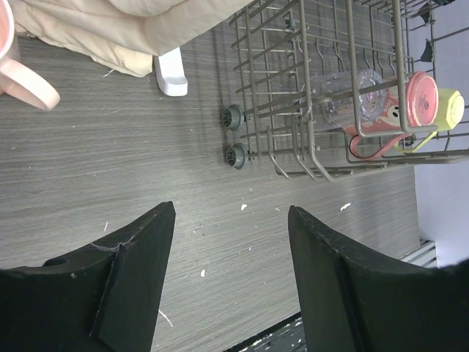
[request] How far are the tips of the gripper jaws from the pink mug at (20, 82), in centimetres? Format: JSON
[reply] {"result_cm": 19.0}
